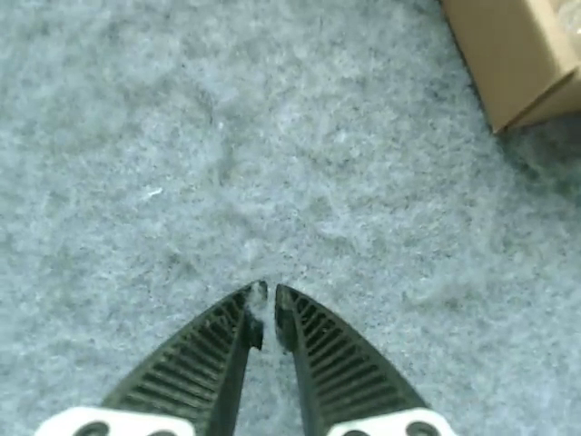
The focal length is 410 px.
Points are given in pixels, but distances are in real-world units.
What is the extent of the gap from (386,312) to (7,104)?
0.506 feet

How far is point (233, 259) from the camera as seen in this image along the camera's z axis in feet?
0.45

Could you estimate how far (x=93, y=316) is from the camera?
136 mm

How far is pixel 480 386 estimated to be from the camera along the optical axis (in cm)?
12.8

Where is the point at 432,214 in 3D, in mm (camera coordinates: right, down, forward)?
(44, -1, 137)

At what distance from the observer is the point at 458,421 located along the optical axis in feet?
0.41

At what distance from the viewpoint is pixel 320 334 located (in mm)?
102

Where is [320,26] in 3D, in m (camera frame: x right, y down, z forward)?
(0.007, -0.070, 0.149)

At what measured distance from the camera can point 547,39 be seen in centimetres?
10.1

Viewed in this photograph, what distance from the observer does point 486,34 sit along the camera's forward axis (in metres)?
0.13

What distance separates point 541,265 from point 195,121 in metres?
0.13

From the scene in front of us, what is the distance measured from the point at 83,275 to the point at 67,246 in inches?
0.47

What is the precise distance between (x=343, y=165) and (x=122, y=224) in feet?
0.26

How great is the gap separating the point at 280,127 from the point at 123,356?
0.304ft

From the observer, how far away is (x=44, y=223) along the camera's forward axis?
142mm

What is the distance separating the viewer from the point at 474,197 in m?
0.14

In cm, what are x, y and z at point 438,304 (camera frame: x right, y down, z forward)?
(4.5, 2.8, 13.2)

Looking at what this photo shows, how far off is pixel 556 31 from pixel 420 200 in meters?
0.06
